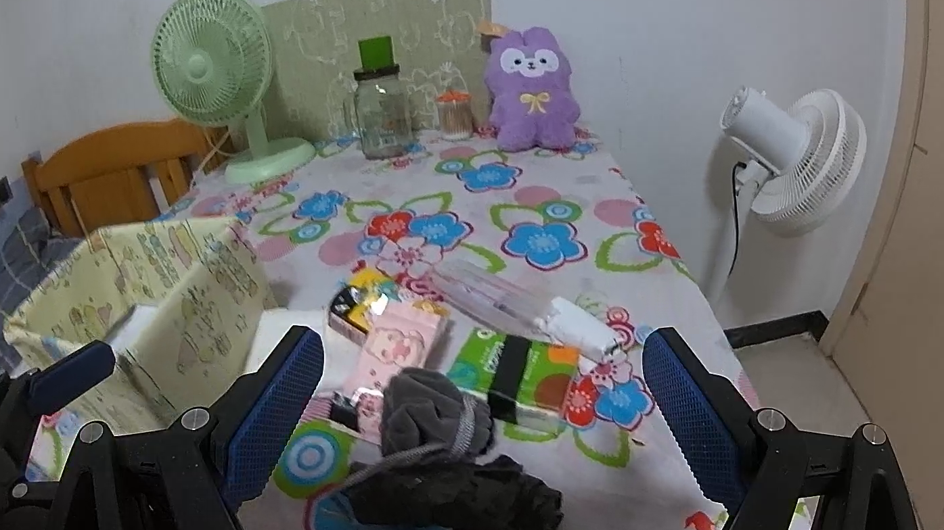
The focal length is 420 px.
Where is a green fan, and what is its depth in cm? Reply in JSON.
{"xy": [212, 65], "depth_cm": 47.1}
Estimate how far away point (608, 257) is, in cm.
36.5
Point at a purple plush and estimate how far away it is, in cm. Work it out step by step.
Location: (528, 71)
Opposite edges: (493, 95), (569, 85)
Size in the image = √((569 − 493)² + (95 − 85)²) = 77 px
Real size ≈ 11.9 cm
Depth = focal length × real size ÷ size in the image = 420 × 11.9 ÷ 77 = 64.9 cm
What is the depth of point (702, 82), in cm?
70.4
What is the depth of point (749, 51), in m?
0.67
